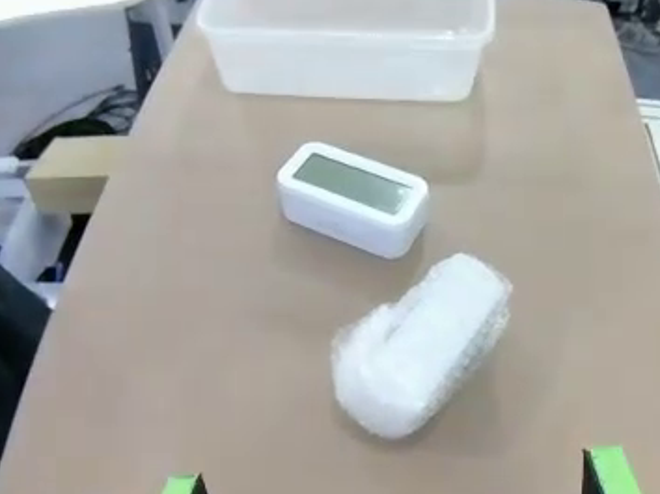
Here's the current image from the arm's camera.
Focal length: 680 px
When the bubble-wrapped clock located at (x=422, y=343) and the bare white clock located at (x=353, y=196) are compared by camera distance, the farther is the bare white clock.
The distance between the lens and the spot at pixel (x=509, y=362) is 54.6 centimeters.
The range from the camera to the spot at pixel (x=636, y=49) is 230.5 centimeters.
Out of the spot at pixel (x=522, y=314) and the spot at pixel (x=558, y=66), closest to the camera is the spot at pixel (x=522, y=314).
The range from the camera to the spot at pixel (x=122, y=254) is 64.5 centimeters.
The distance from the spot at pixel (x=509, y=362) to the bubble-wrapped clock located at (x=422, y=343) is 11.7 centimeters.
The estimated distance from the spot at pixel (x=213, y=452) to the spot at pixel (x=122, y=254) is 23.2 centimeters.
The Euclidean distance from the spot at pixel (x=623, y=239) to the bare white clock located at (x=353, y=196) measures 27.0 centimeters.
